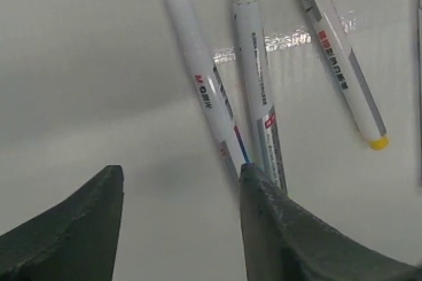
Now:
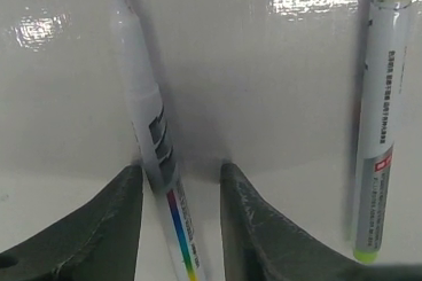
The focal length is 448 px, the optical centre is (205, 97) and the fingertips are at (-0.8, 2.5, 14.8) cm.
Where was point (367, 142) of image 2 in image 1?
[255, 106]
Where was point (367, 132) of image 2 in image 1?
[253, 98]
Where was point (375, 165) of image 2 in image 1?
[265, 124]
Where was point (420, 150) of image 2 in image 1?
[295, 110]
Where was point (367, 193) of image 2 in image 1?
[265, 149]
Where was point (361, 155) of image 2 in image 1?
[254, 118]
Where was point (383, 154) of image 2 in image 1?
[268, 113]
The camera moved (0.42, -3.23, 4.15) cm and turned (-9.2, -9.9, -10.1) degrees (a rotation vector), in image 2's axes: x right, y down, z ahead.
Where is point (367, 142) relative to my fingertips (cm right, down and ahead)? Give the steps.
In image 1: (255, 106)
Lens distortion: small
With the camera's turn undone = (255, 106) rotated by (9.2, 9.9, 10.1) degrees = (340, 49)
Parallax in y = 49 − 142 = -93 px
Pixels from centre = 49 − 97 = -48 px
Depth = (focal length × move down − pixels from centre × move ahead) ÷ parallax = (448 × (-3.23) − (-48) × 4.15) ÷ (-93) = (-1447.04 − (-199.2)) ÷ (-93) = -1247.84 ÷ (-93) = 13.4 cm
Right of the camera = (x − centre x) × depth ÷ focal length = (367 − 205) × 13.4 ÷ 448 = 4.8 cm
Down from the camera = (y − centre y) × depth ÷ focal length = (142 − 97) × 13.4 ÷ 448 = 1.3 cm
Offset = (right, down, depth) − fingertips = (4.8, 1.3, 13.4) − (-0.8, 2.5, 14.8) = (5.6, -1.2, -1.4) cm
Between the fingers? no
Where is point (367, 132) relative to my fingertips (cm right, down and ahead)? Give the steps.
In image 1: (253, 98)
Lens distortion: small
With the camera's turn undone = (253, 98) rotated by (9.2, 9.9, 10.1) degrees = (340, 40)
Parallax in y = 40 − 132 = -92 px
Pixels from centre = 40 − 97 = -57 px
Depth = (focal length × move down − pixels from centre × move ahead) ÷ parallax = (448 × (-3.23) − (-57) × 4.15) ÷ (-92) = (-1447.04 − (-236.55)) ÷ (-92) = -1210.49 ÷ (-92) = 13.2 cm
Right of the camera = (x − centre x) × depth ÷ focal length = (367 − 205) × 13.2 ÷ 448 = 4.8 cm
Down from the camera = (y − centre y) × depth ÷ focal length = (132 − 97) × 13.2 ÷ 448 = 1.0 cm
Offset = (right, down, depth) − fingertips = (4.8, 1.0, 13.2) − (-0.8, 2.5, 14.8) = (5.6, -1.5, -1.6) cm
Between the fingers? no
